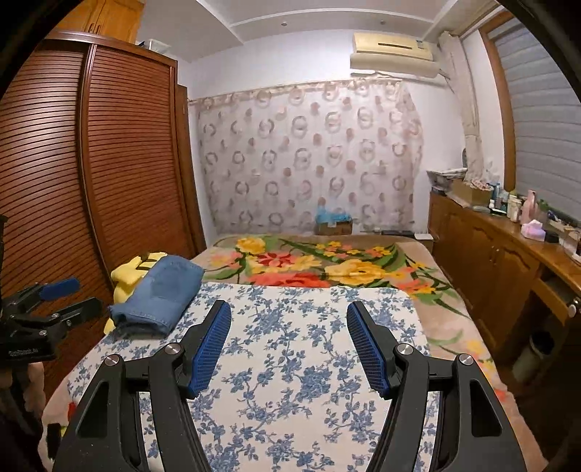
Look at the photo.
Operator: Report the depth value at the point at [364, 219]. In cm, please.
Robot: Roughly 211.6 cm.
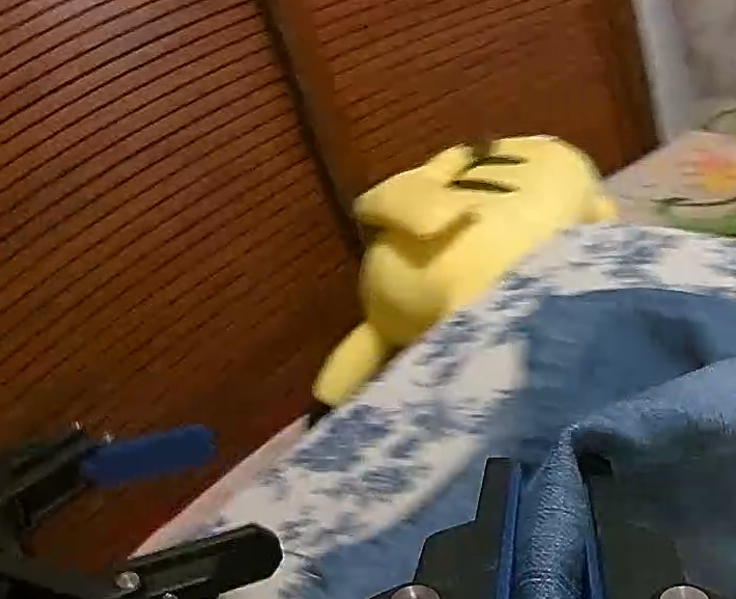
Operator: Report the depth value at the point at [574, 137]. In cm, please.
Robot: Roughly 119.7 cm.
